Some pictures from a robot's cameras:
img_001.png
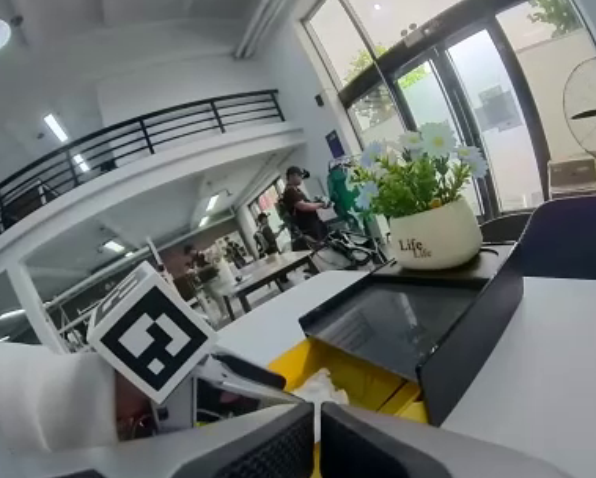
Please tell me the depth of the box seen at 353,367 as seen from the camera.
Roughly 0.26 meters from the viewpoint.
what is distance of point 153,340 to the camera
About 0.13 meters from the camera.
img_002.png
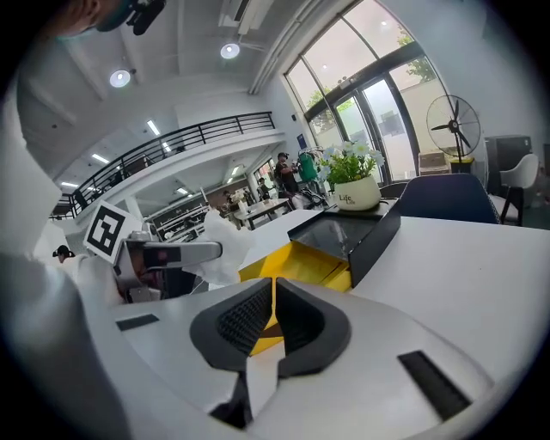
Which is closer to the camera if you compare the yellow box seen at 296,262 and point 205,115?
Looks like the yellow box seen at 296,262.
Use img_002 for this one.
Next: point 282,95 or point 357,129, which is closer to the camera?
Point 357,129 is the nearer one.
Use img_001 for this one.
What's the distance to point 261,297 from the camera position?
4.09 meters.
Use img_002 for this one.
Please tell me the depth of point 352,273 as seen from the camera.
Looks like 0.18 meters.
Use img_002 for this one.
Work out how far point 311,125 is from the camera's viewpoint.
3.47 meters.
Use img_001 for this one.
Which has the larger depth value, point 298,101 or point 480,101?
Point 298,101 is the farther one.
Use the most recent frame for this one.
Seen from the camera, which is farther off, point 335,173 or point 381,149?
I think point 381,149.
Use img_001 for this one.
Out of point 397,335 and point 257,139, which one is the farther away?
That's point 257,139.
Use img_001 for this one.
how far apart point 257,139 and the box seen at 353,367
Best guess: 4.51 meters.
